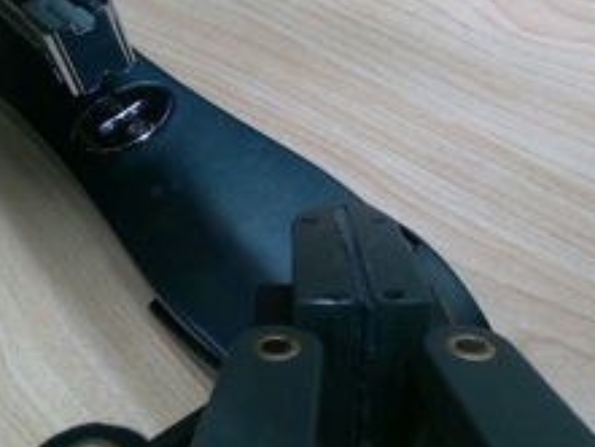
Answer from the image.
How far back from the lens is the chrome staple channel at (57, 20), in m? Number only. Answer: 0.136
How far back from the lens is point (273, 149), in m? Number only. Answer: 0.139
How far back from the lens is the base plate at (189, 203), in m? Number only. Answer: 0.134
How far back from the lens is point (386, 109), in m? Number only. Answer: 0.168
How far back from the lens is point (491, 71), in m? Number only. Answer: 0.173
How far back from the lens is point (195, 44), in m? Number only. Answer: 0.200
